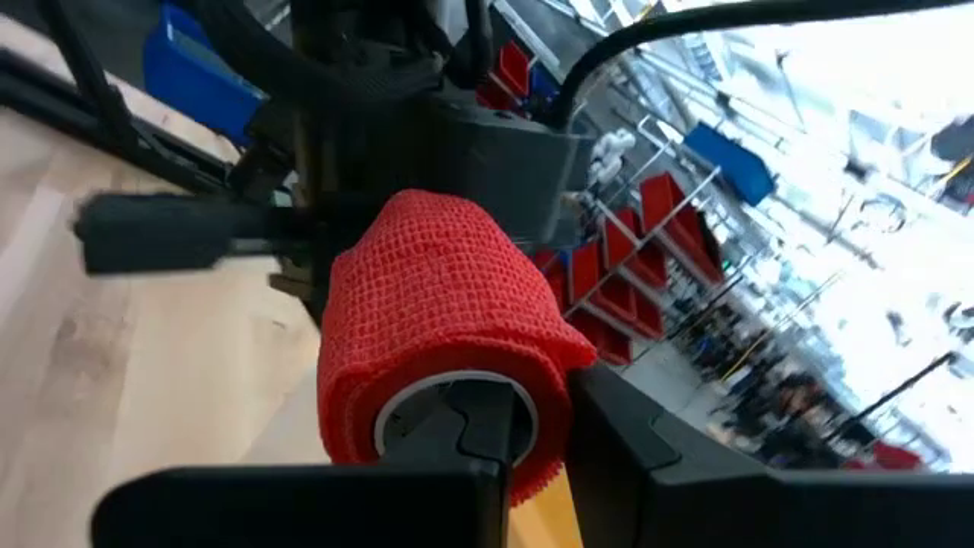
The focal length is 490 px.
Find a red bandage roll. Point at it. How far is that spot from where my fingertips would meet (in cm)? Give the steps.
Where the fingertips would meet: at (537, 360), depth ≈ 10.9 cm
Red bandage roll: at (442, 309), depth ≈ 8.6 cm
Forward = object depth − fingertip depth = 8.6 − 10.9 = -2.3 cm
Right of the fingertips ≈ -1.9 cm
Down from the fingertips ≈ -1.3 cm
Distance = √(forward² + right² + down²) = √((-2.3)² + (-1.9)² + (-1.3)²) = 3.3 cm
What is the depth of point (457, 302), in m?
0.088
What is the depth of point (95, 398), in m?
0.321
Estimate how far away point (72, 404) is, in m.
0.307
